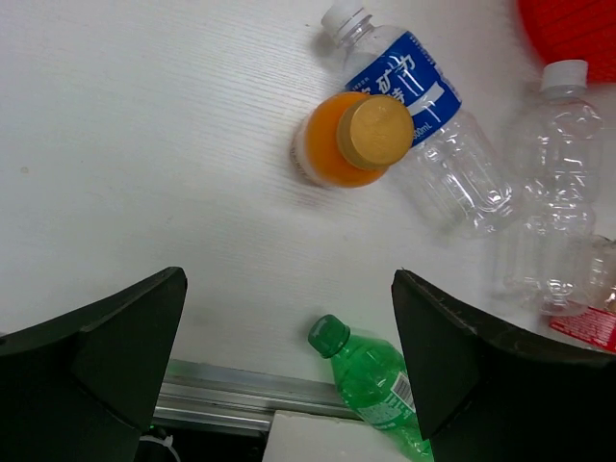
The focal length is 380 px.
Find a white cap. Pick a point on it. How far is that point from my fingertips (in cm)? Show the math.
Where the fingertips would meet: at (287, 277), depth: about 14.9 cm
White cap: at (561, 72), depth: about 31.2 cm
Ahead = object depth - fingertip depth = 31.2 - 14.9 = 16.3 cm
Right of the fingertips: about 22.3 cm
Down from the fingertips: about -15.2 cm
Distance = sqrt(ahead^2 + right^2 + down^2) = sqrt(16.3^2 + 22.3^2 + (-15.2)^2) = 31.5 cm
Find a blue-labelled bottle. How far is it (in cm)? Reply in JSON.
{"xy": [456, 182], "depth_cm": 33.0}
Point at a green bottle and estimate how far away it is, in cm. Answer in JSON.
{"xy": [371, 379], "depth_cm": 29.1}
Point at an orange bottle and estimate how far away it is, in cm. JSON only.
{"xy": [358, 134], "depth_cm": 20.0}
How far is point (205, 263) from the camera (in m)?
0.310
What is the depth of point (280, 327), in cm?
32.9
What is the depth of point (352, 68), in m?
0.281
